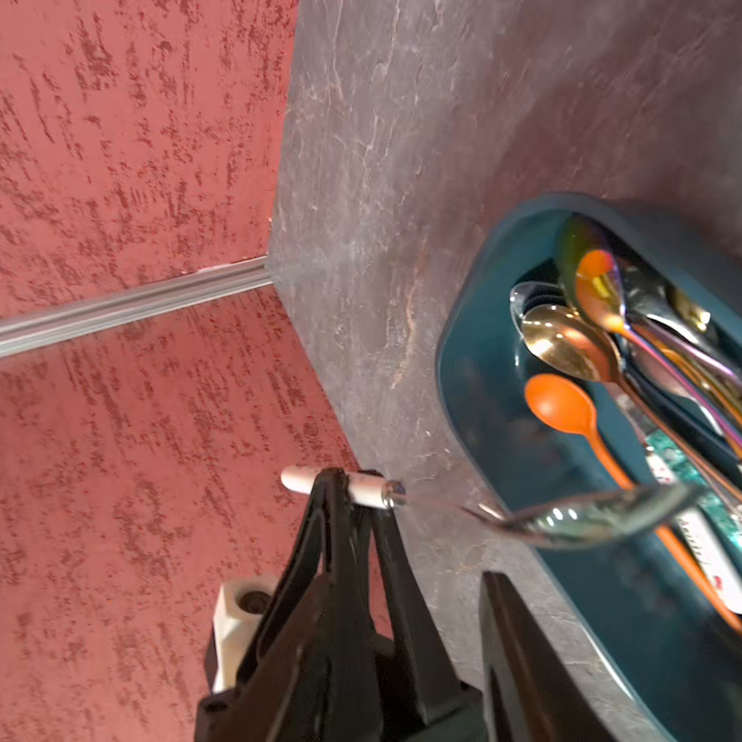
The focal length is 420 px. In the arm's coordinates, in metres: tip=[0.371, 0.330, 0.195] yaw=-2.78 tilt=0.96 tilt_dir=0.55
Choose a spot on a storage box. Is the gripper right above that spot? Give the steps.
Storage box: at (454, 398)
Where the gripper would land: (717, 366)
Offset right in the image ≈ -0.113 m
Offset up in the image ≈ -0.075 m
Image right, in the arm's axes = (cos(yaw), sin(yaw)) = (cos(-2.78), sin(-2.78)) = (-0.935, -0.354)
Image up, in the arm's axes = (-sin(yaw), cos(yaw)) = (0.354, -0.935)
Move = offset right * image right + offset up * image up = -0.113 * (-0.935, -0.354) + (-0.075) * (0.354, -0.935) = (0.079, 0.110) m
Target = tip + move = (0.371, 0.330) + (0.079, 0.110) = (0.450, 0.440) m
Distance to move = sqrt(0.079^2 + 0.110^2) = 0.135 m
Lined up (within 0.02 m)? 0.135 >= 0.02, so no
